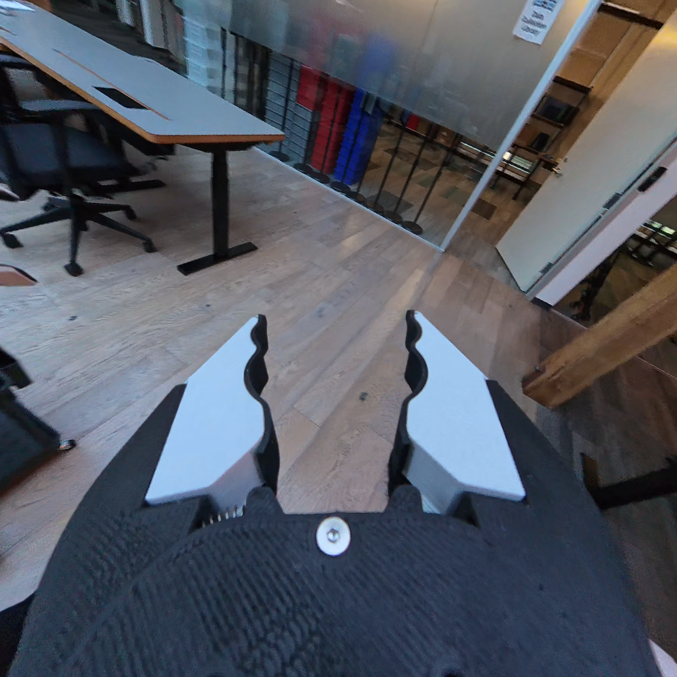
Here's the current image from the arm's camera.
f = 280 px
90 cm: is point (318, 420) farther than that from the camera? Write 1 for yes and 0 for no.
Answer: 1
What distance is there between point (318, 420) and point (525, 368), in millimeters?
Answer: Estimated: 1566 mm.
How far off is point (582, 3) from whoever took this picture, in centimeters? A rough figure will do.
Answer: 172 cm.
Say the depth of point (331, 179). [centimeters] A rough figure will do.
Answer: I'd estimate 349 cm.
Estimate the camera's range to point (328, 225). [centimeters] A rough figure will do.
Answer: Looks like 262 cm.
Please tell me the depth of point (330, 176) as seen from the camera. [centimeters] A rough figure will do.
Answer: Maybe 352 cm.
